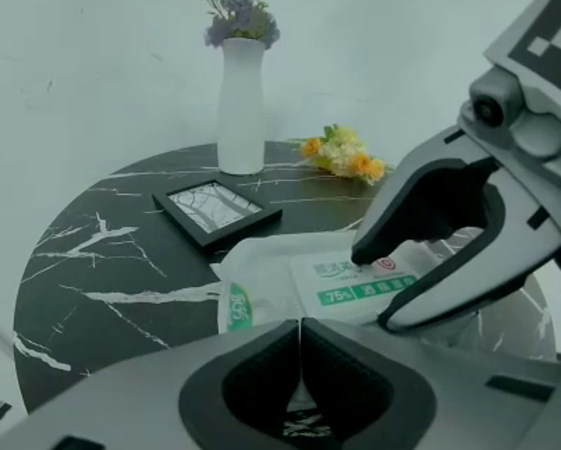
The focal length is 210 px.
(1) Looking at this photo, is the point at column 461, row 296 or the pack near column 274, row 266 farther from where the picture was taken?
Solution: the pack near column 274, row 266
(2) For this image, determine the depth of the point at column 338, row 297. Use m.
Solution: approx. 0.126 m
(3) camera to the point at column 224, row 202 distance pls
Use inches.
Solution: approx. 11.2 in
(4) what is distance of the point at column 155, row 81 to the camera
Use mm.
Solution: approx. 400 mm
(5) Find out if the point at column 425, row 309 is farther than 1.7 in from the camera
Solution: yes
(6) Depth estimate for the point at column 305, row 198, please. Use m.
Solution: approx. 0.336 m
